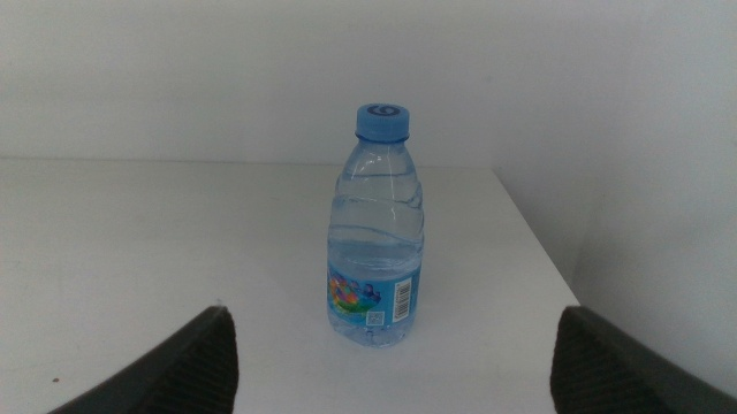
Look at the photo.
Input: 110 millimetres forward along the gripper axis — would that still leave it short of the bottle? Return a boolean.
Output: true
